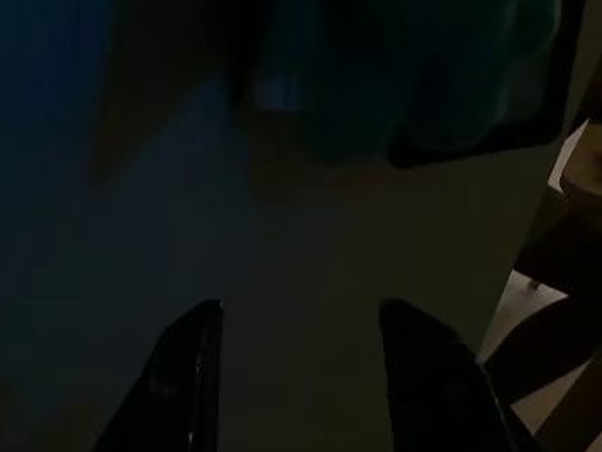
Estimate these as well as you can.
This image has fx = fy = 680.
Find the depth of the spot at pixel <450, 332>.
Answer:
That's 96 millimeters.
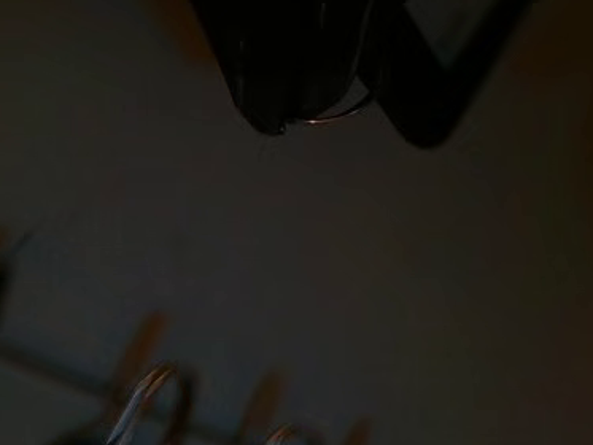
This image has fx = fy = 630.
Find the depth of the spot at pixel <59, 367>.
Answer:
That's 119 millimeters.
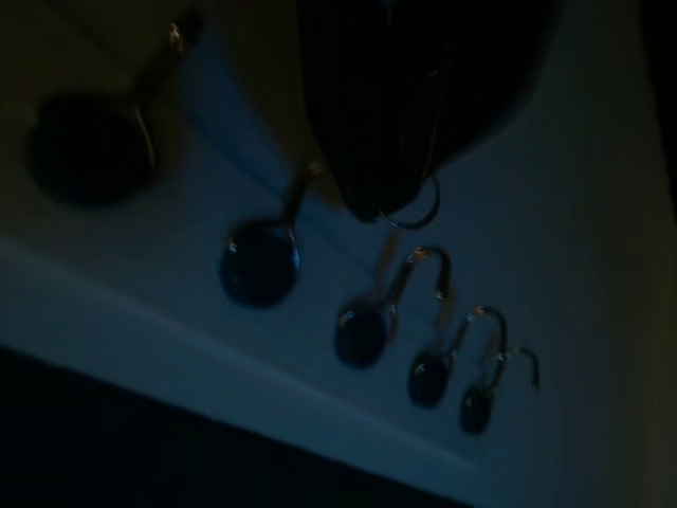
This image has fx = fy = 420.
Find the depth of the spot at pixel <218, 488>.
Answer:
That's 102 millimeters.
